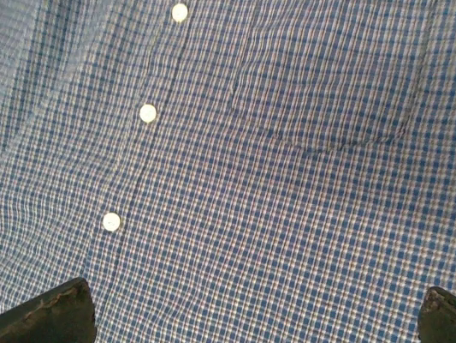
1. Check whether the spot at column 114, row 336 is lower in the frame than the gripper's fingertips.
Yes.
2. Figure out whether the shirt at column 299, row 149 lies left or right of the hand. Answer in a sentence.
I'd say right.
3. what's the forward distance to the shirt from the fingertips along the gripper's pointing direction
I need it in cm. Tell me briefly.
Looks like 13.8 centimeters.
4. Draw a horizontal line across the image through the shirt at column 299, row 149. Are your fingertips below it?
Yes.
